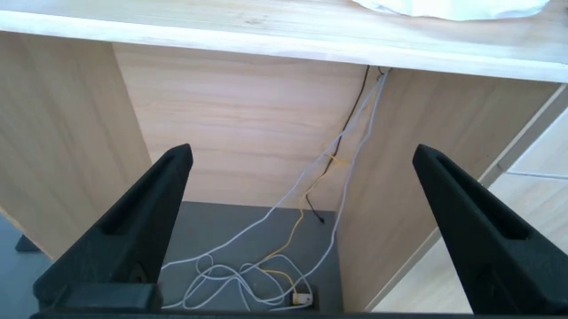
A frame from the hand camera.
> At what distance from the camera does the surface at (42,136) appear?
59.0 centimetres
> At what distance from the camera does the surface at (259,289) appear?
106.6 centimetres
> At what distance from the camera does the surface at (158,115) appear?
95.6 centimetres
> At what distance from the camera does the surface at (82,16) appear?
25.6 centimetres
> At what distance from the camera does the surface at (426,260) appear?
58.3 centimetres
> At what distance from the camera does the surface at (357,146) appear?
100.0 centimetres
